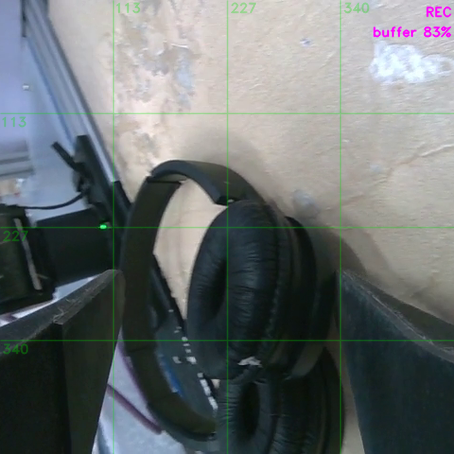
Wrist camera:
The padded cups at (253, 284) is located 1.1cm from the end effector's fingertips.
